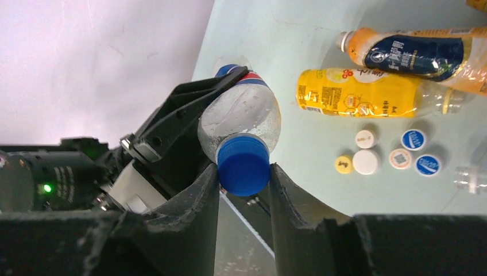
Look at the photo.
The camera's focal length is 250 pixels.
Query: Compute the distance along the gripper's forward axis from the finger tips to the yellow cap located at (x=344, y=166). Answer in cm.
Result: 14.0
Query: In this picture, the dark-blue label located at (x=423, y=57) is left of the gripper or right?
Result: right
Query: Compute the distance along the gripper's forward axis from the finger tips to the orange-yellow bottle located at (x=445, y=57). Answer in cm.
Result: 16.4
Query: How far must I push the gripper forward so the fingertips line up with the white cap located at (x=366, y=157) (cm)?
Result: 13.6
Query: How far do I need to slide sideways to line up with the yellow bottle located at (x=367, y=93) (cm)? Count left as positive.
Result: -17.2
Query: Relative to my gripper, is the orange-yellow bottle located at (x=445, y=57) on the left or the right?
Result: right
